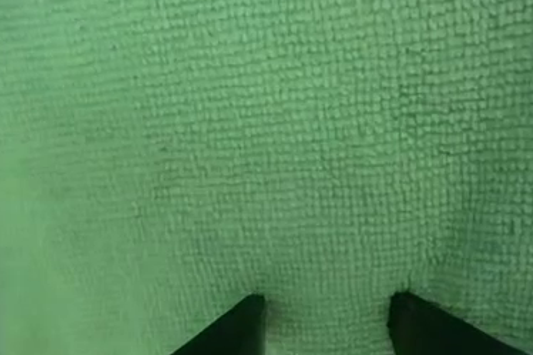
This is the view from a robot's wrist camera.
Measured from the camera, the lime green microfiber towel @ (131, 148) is 10.2 centimeters away.
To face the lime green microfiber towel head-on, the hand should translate 4.4 centimeters to the left and 3.8 centimeters up.
